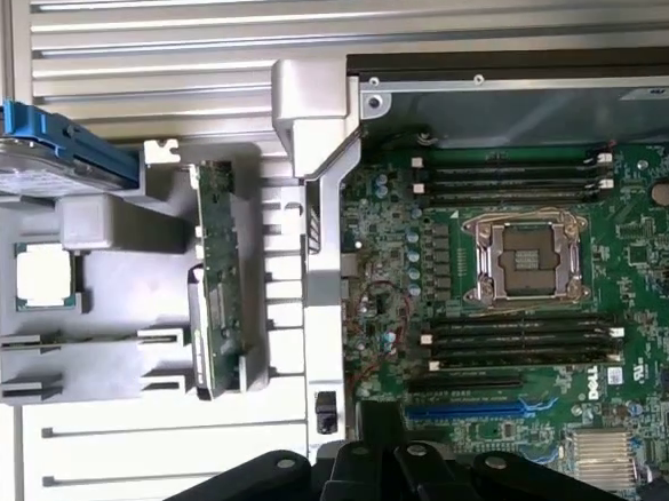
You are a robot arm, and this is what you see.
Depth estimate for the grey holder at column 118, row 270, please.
37.4 cm
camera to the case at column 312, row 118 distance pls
21.4 cm
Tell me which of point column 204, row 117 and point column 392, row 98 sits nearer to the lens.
point column 392, row 98
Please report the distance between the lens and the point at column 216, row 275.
30.9 cm
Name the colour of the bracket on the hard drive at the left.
Blue.
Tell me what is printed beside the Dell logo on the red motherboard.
The motherboard is green, not red.
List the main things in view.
A computer motherboard in a metal chassis, a grey holder with a hard drive, a processor and a circuit card, and a black gripper.
